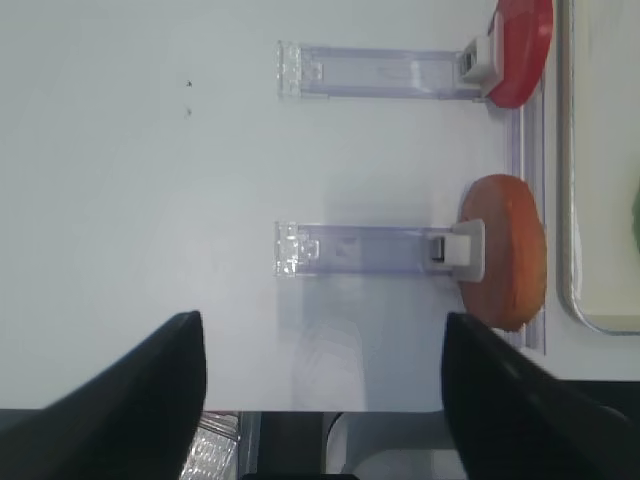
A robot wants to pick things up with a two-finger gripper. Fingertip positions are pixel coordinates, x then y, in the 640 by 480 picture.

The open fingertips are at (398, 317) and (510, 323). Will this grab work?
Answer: No

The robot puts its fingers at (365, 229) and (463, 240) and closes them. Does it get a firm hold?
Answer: No

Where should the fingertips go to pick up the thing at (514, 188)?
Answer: [[456, 290], [552, 201]]

